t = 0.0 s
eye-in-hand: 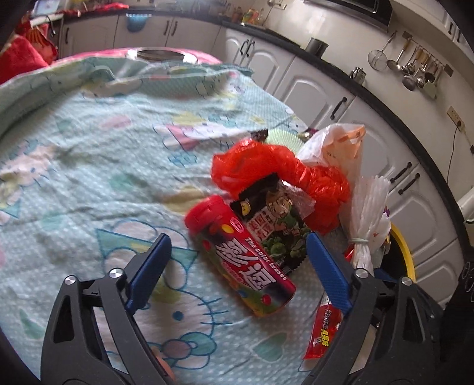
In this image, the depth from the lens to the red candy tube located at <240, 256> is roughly 0.110 m.
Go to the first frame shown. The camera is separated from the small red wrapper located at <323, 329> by 0.102 m.
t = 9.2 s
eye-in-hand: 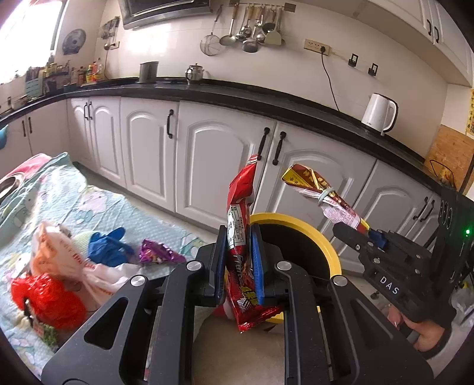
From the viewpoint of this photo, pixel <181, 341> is 0.038 m away.
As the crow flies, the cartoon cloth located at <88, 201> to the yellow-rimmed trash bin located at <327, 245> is 0.545 m.
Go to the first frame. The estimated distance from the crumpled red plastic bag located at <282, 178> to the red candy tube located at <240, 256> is 0.071 m.
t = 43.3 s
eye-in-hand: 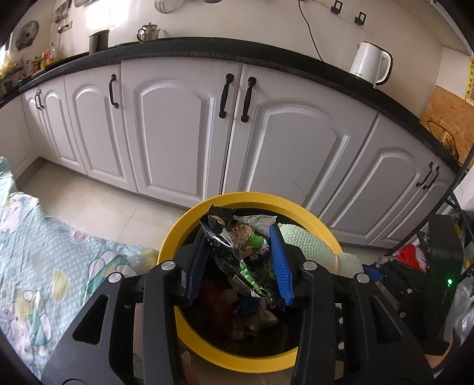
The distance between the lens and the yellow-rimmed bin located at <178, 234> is 0.236 m.
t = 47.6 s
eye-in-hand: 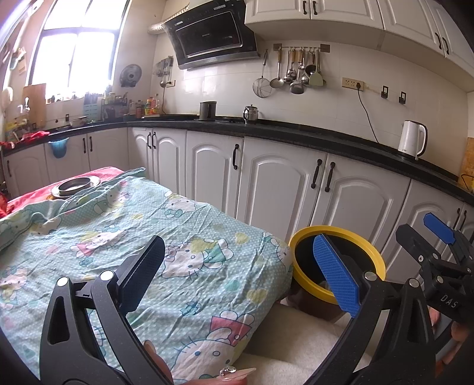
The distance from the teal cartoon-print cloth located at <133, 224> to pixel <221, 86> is 1.486 m.
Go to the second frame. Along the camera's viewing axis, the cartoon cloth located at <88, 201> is 0.284 m out.
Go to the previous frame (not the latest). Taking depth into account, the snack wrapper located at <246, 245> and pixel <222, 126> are 0.448 m apart.
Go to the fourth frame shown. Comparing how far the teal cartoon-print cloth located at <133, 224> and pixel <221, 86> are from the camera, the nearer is the teal cartoon-print cloth located at <133, 224>.
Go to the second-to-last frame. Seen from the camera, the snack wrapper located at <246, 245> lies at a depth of 0.114 m.
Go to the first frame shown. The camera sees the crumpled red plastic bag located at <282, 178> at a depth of 0.145 m.
